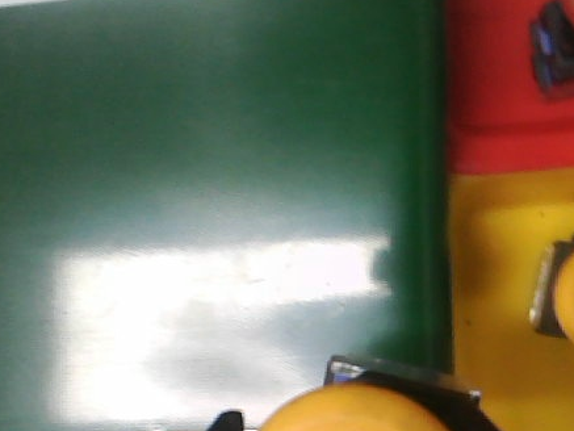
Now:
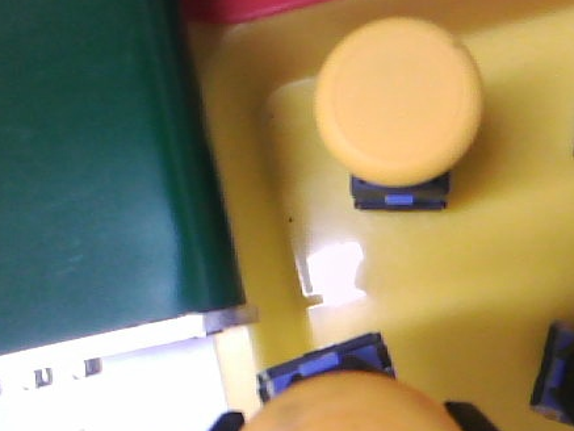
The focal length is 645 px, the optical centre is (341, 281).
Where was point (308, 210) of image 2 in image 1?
[486, 319]
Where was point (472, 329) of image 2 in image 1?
out of view
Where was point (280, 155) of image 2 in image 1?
[471, 269]
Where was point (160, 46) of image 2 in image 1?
[435, 214]
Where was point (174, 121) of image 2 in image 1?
[435, 274]
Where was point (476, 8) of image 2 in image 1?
out of view
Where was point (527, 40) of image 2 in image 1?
out of view
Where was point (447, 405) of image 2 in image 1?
on the gripper
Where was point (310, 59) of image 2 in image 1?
[514, 198]
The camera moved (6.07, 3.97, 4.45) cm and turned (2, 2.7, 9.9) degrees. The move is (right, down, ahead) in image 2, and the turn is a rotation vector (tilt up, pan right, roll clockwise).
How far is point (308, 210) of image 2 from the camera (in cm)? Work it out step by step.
Match in image 1: (486, 319)
Lens distortion: small
Corrected for the turn = (486, 319) rotated by (-2, -2.7, -9.9) degrees = (461, 318)
Shift in x = 461 - 308 = 153 px
Pixels from centre = 461 - 341 = 120 px
Depth = (focal length × move right - pixels from centre × move ahead) / shift = (645 × 6.07 - 120 × 4.45) / 153 = (3915.15 - 534) / 153 = 3381.15 / 153 = 22.1 cm
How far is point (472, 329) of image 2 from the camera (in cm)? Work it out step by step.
Match in image 1: out of view, so can't triangulate
Depth ≈ 21.7 cm
